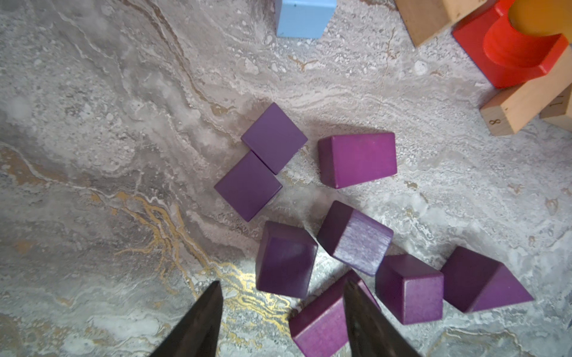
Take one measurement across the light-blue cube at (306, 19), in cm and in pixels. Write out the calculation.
True size ≈ 3.2 cm
Opposite edges: (275, 19), (330, 19)
Size in pixels = 330 - 275 = 55 px
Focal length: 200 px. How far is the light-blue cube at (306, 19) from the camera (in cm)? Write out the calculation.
Distance from the camera = focal length * true size / size in pixels = 200 * 3.2 / 55 = 11.6 cm
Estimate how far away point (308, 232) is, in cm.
14.3
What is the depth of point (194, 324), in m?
0.068
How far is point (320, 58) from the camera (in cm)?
13.8
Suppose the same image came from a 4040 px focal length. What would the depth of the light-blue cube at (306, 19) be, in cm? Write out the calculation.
Distance from the camera = focal length * true size / size in pixels = 4040 * 3.2 / 55 = 235.1 cm
